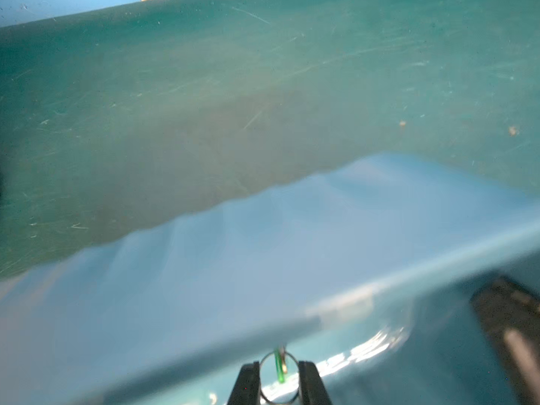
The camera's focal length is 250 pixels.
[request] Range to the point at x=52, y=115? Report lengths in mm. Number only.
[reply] 195
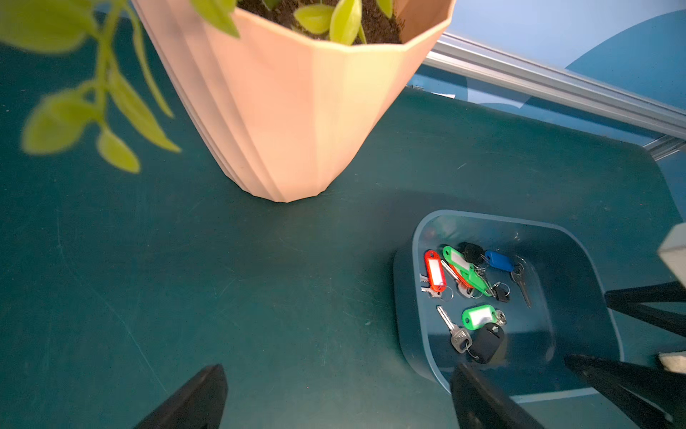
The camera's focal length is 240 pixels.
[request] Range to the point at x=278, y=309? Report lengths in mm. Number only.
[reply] 233
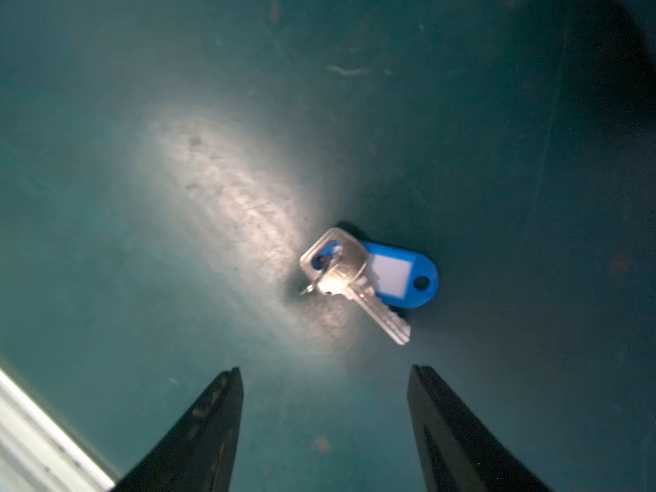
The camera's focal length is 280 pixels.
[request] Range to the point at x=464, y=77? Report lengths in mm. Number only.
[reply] 88
